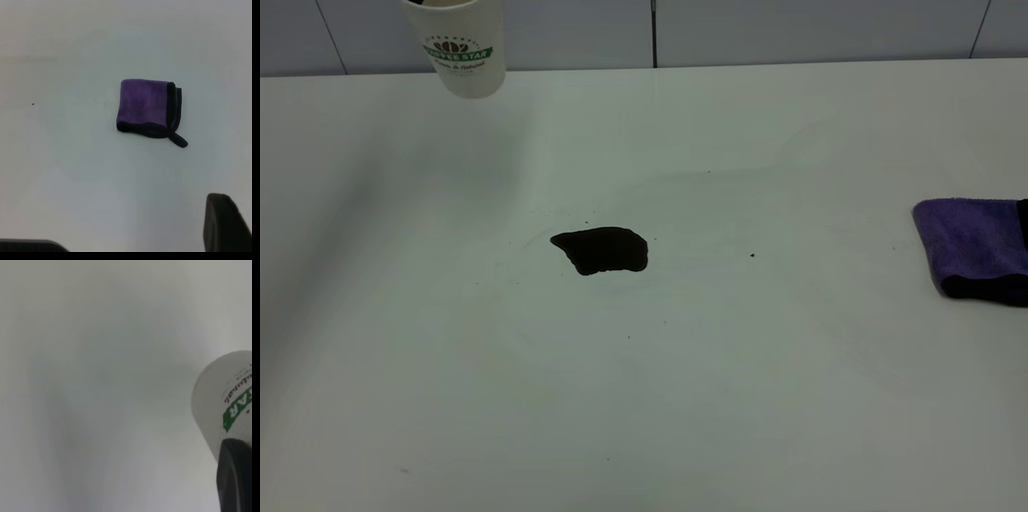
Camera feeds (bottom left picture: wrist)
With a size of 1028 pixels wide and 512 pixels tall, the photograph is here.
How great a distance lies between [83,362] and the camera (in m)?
0.357

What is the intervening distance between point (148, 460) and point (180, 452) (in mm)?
36

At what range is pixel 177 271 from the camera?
1.144ft

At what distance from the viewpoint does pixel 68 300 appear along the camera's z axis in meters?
0.356

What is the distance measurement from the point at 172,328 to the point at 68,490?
212 millimetres

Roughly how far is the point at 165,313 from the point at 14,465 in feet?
0.778

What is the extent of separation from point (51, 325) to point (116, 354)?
79mm

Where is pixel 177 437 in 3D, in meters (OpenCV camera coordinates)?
(0.056, 0.056, 0.351)

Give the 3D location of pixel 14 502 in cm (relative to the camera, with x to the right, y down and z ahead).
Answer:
(-12.5, 13.1, 36.1)

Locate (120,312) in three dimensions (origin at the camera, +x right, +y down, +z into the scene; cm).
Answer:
(-0.6, -8.1, 35.3)

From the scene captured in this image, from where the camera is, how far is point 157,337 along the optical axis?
0.352 meters

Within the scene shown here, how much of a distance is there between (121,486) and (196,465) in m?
0.086

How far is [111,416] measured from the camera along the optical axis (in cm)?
35.5

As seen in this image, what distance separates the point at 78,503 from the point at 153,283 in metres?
0.256

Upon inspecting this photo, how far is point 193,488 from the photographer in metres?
0.350

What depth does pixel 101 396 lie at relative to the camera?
1.168ft

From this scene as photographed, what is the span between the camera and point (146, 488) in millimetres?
353

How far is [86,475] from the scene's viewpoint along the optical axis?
35.7 cm
